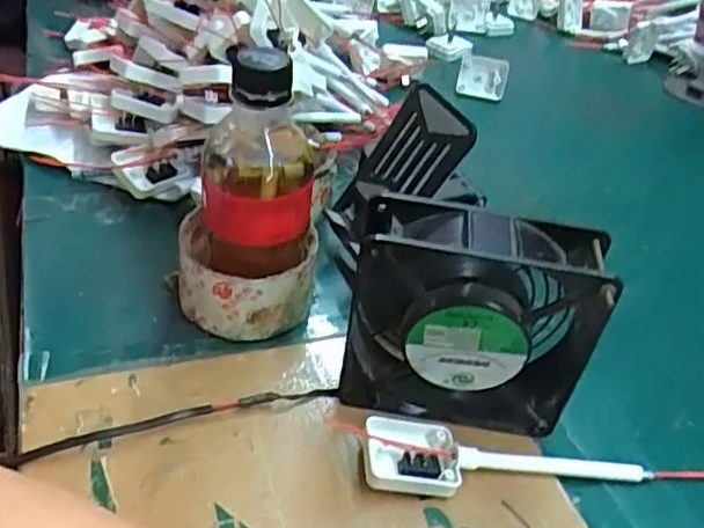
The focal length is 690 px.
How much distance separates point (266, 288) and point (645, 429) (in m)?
0.23

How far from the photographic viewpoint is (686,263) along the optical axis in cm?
50.4

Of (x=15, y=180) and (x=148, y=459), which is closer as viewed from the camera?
(x=148, y=459)

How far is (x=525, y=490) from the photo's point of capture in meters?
0.35

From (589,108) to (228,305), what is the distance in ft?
1.53

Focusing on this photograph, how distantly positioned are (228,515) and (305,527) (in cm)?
3.7

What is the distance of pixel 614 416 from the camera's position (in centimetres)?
40.3

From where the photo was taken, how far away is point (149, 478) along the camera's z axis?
33.6 cm

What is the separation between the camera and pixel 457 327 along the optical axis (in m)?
0.33

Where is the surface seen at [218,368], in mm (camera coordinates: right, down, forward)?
(-76, 60, 391)

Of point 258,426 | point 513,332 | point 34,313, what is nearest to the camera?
point 513,332

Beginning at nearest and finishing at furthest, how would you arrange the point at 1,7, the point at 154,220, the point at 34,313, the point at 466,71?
the point at 34,313 → the point at 154,220 → the point at 466,71 → the point at 1,7

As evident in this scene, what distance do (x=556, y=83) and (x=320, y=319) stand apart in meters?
0.45

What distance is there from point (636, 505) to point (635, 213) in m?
0.25

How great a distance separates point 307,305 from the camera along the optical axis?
424 mm

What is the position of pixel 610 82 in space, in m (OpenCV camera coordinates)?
(0.287, -0.201, 0.761)

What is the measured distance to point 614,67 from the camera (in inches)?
31.15

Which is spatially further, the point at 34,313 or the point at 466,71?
the point at 466,71

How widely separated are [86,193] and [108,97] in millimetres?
74

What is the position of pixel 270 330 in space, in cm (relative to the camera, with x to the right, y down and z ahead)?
(-4.9, 4.0, 41.3)

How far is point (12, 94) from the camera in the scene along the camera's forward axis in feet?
1.83

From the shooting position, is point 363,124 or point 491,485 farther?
point 363,124

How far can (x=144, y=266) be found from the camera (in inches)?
17.69
